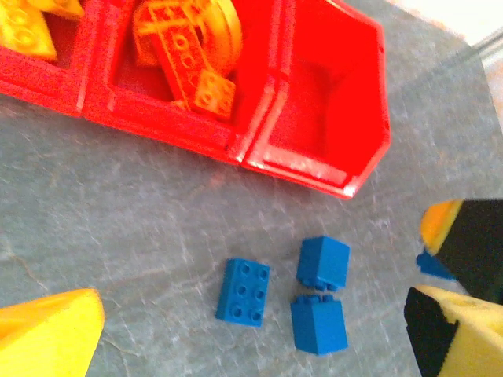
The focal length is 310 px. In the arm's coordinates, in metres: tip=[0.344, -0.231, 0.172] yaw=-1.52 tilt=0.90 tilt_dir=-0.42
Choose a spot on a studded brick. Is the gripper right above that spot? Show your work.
Studded brick: at (244, 291)
Where the gripper would land: (146, 297)
Offset right in the picture ~ 0.068 m
Offset up in the picture ~ 0.004 m
Picture right, in the arm's axes = (cos(yaw), sin(yaw)) = (cos(-1.52), sin(-1.52)) = (0.051, -0.999)
Picture up, in the arm's axes = (-sin(yaw), cos(yaw)) = (0.999, 0.051)
Move = offset right * picture right + offset up * picture up = 0.068 * (0.051, -0.999) + 0.004 * (0.999, 0.051) = (0.007, -0.068) m
Target = tip + move = (0.344, -0.231) + (0.007, -0.068) = (0.351, -0.299) m
Length of the move = sqrt(0.007**2 + (-0.068)**2) = 0.068 m
Lined up (within 0.02 m)? 0.068 >= 0.02, so no
